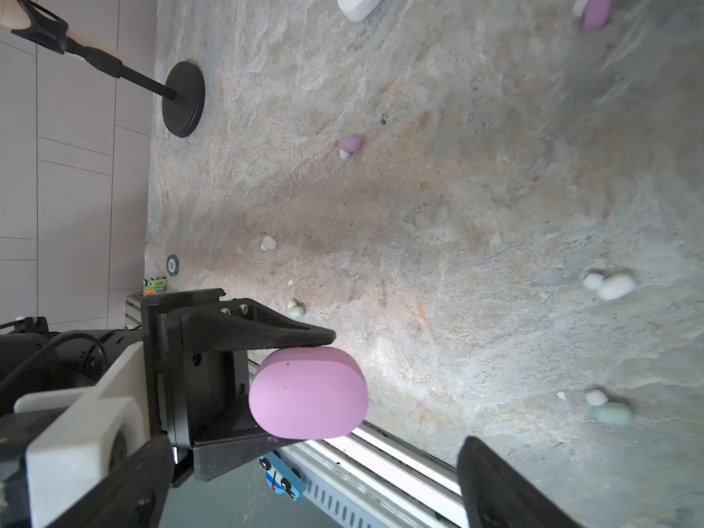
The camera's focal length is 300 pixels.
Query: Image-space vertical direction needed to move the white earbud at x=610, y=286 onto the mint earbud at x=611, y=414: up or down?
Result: down
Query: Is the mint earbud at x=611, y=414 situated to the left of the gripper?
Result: nope
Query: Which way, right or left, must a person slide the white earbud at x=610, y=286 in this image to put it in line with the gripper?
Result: left
